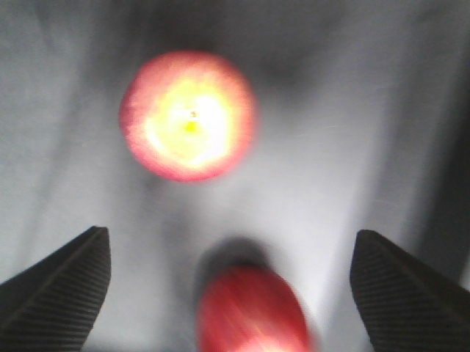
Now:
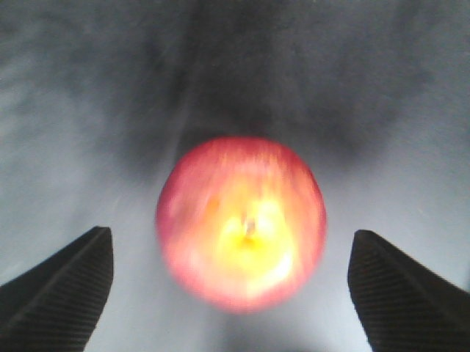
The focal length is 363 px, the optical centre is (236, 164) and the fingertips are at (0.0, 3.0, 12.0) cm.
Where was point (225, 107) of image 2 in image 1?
[176, 32]
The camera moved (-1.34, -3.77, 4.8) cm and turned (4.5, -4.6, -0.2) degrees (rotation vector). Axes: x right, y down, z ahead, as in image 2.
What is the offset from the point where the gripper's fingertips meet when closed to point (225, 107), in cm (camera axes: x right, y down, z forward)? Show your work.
Match in image 1: (176, 32)
Lens distortion: small
Without the rotation = (176, 32) rotated by (-4.5, 4.6, 0.2) degrees = (207, 64)
Disparity in y = 64 − 107 = -43 px
Pixels from centre = 64 − 164 = -100 px
Depth = (focal length × move down − pixels from centre × move ahead) / disparity = (363 × (-3.77) − (-100) × 4.8) / (-43) = (-1368.51 − (-480)) / (-43) = -888.51 / (-43) = 20.7 cm
Right of the camera = (x − centre x) × depth / focal length = (225 − 236) × 20.7 / 363 = -0.6 cm
Down from the camera = (y − centre y) × depth / focal length = (107 − 164) × 20.7 / 363 = -3.3 cm
From the fingertips = (right, down, depth) − fingertips = (-0.6, -3.3, 20.7) − (0.0, 3.0, 12.0) = (-0.6, -6.3, 8.7) cm
Would the fingertips close on that exact spot? no
